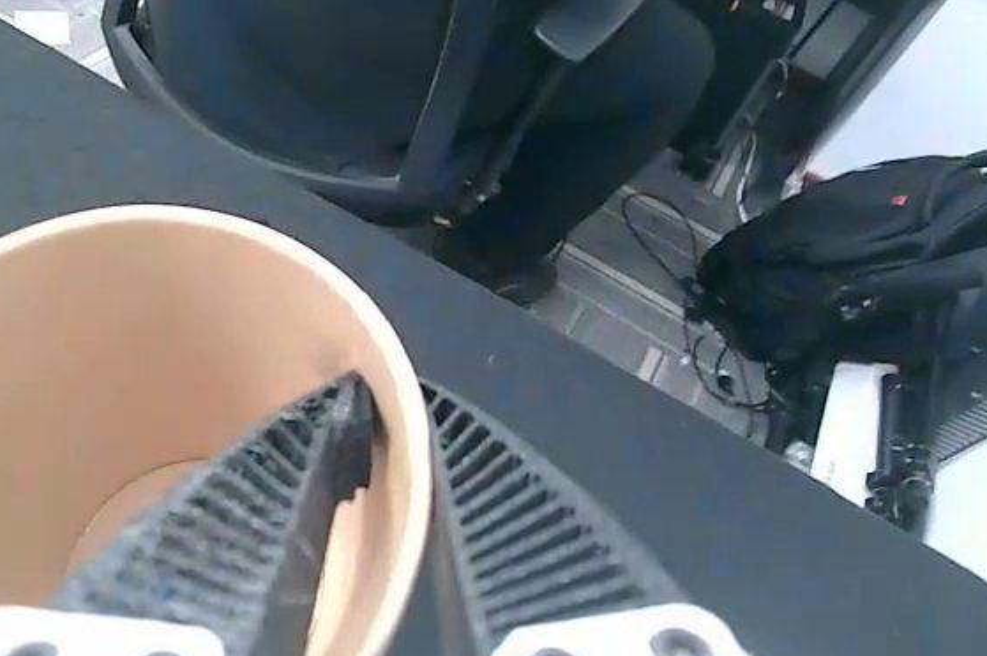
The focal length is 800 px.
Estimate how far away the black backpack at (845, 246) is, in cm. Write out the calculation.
Actual size ≈ 19.1 cm
Endpoints: (839, 177), (855, 359)
Size in the image = √((855 − 839)² + (359 − 177)²) = 183 px
Distance = focal length × actual size / size in the image = 800 × 19.1 / 183 = 83.5 cm
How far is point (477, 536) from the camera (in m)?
0.10
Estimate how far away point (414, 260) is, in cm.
43.9
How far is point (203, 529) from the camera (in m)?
0.09
